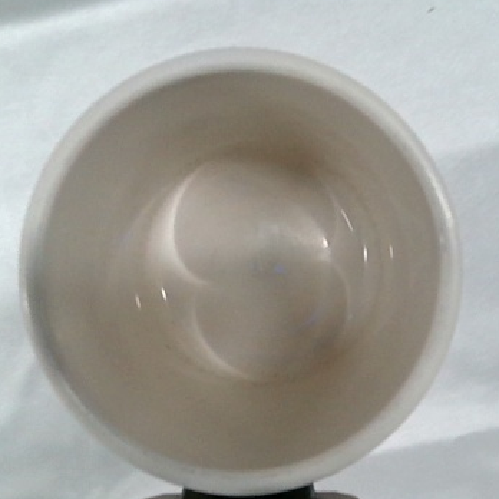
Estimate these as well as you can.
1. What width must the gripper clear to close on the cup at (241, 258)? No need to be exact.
about 10 cm
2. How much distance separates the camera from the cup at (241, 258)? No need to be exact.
about 19 cm
